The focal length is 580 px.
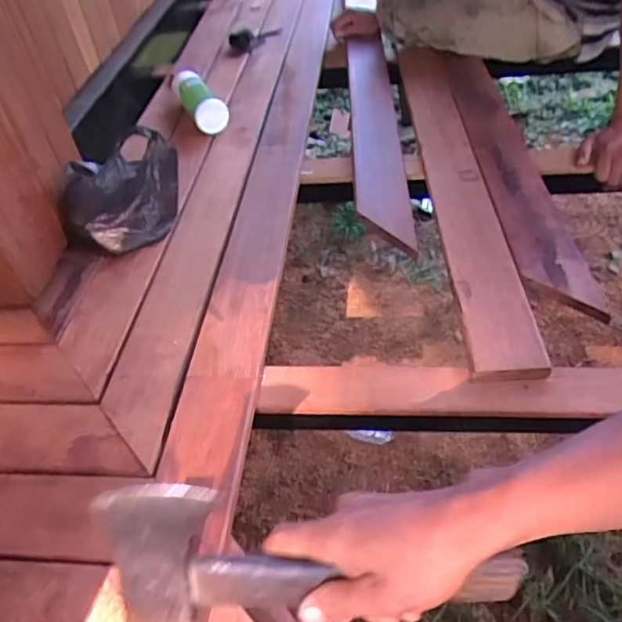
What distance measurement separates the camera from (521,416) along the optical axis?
0.644 metres

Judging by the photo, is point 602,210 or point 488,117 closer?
point 488,117

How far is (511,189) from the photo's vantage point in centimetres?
87.3

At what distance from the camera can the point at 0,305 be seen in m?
0.823

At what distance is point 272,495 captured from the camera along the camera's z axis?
1427 mm

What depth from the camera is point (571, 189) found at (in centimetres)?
93.8

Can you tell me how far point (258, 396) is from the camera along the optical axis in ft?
2.228

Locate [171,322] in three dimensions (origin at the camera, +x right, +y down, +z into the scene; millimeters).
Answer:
(-188, 15, 782)

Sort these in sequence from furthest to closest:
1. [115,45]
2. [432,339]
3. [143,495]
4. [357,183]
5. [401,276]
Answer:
1. [401,276]
2. [432,339]
3. [115,45]
4. [357,183]
5. [143,495]

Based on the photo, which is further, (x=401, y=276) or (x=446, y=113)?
(x=401, y=276)

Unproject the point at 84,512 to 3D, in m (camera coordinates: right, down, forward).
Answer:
(-0.229, 0.204, 0.583)

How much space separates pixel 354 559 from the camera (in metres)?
0.356

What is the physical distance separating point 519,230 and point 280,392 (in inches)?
15.58

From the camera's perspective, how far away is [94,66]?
119.1 centimetres

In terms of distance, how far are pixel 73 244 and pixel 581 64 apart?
993mm

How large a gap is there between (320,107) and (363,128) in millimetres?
1346

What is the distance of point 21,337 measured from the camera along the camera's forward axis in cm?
77.9

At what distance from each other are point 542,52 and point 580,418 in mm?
773

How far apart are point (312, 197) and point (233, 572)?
2.592ft

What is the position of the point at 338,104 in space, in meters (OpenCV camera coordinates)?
(0.131, -0.971, 2.716)

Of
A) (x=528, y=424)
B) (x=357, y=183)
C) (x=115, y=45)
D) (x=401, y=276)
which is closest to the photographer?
(x=528, y=424)

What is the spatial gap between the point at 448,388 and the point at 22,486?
480mm

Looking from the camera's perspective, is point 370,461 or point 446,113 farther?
point 370,461
